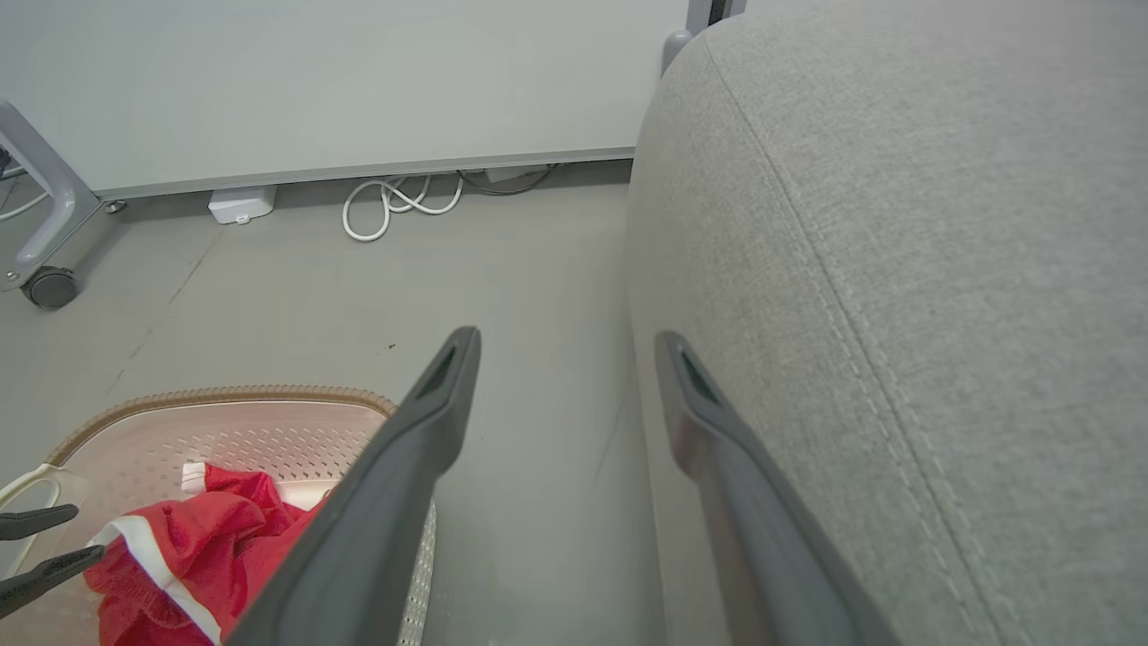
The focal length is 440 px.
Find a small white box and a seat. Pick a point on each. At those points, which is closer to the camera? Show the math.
Small white box: at (239, 205), depth: about 70.9 cm
Seat: at (896, 225), depth: about 14.9 cm
Comparison: 14.9 < 70.9
Closer to the camera: seat
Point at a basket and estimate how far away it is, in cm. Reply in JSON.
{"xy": [224, 423], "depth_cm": 35.2}
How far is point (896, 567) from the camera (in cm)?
10.6
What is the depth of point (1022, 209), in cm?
13.7
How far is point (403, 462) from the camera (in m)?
0.070
